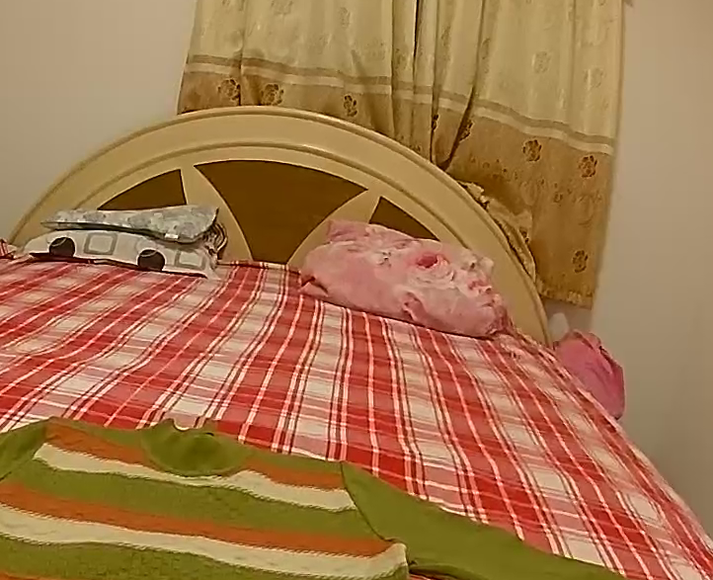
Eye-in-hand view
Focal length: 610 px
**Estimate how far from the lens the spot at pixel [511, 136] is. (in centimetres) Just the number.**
206.4

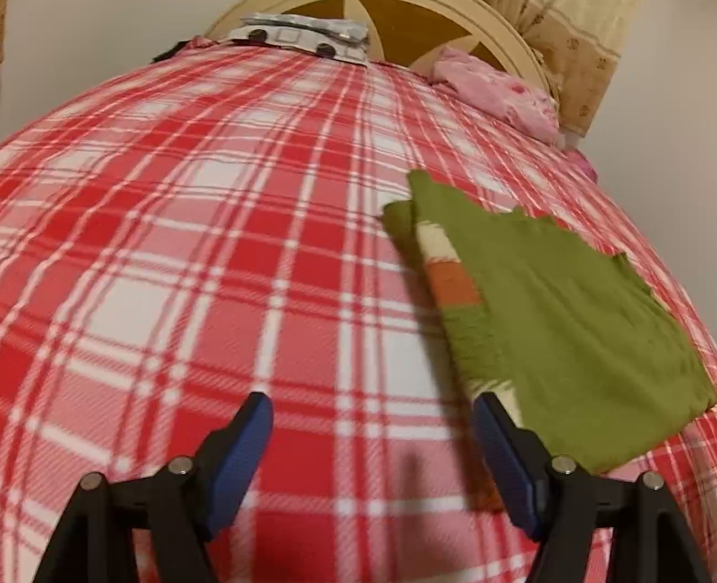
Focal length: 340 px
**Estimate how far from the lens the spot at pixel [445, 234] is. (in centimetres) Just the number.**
23.0

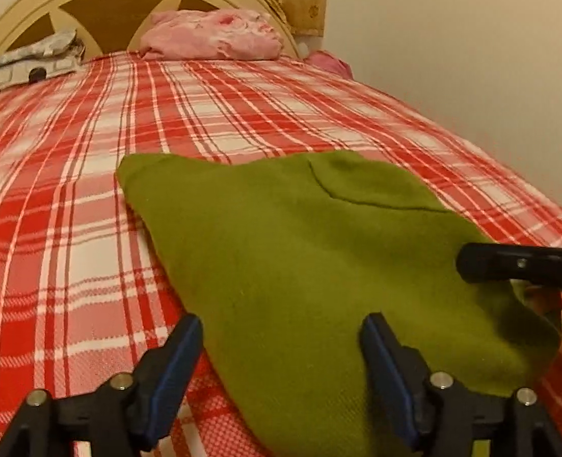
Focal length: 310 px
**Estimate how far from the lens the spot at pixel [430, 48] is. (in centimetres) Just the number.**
136.3

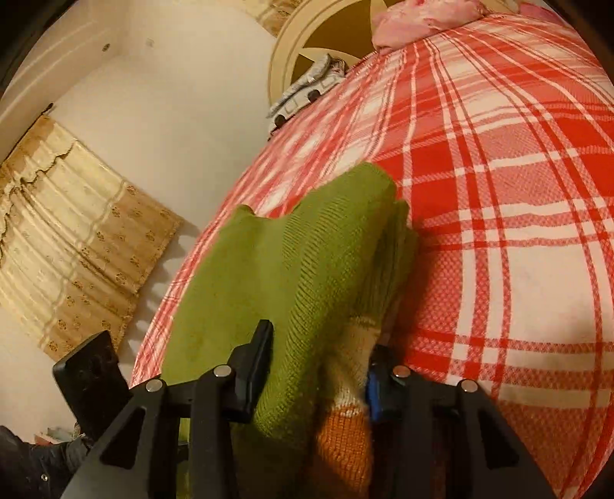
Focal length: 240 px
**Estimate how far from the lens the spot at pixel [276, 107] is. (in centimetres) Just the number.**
121.9

